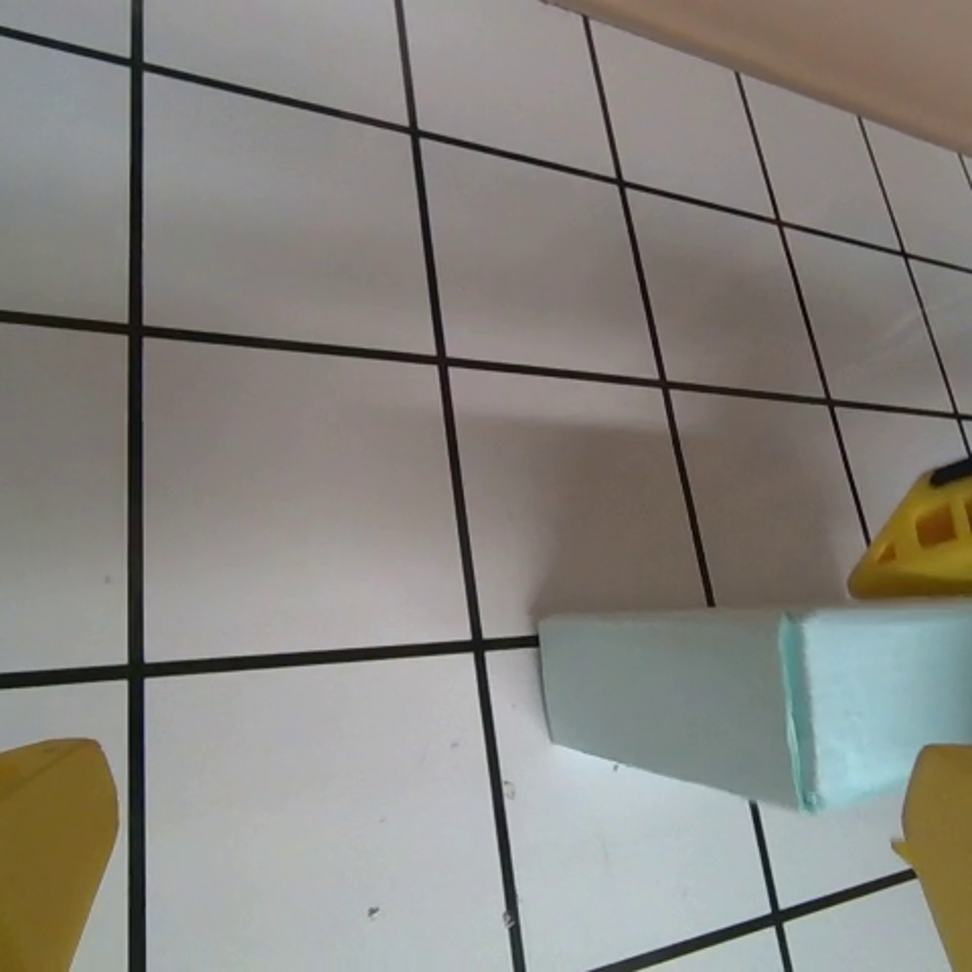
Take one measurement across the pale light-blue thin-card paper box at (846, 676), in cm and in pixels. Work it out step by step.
Physical size ~ 4.1 cm
Edge pixels: (843, 606), (852, 802)
Size in the image = sqrt((852 - 843)**2 + (802 - 606)**2) = 196 px
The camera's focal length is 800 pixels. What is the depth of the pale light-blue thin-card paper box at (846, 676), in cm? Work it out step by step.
Distance from the camera = focal length * physical size / size in the image = 800 * 4.1 / 196 = 16.7 cm
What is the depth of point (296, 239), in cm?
27.2
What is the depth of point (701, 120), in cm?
40.5
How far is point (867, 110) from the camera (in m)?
0.500
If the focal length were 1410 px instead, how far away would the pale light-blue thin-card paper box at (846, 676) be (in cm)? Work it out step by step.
Distance from the camera = focal length * physical size / size in the image = 1410 * 4.1 / 196 = 29.5 cm
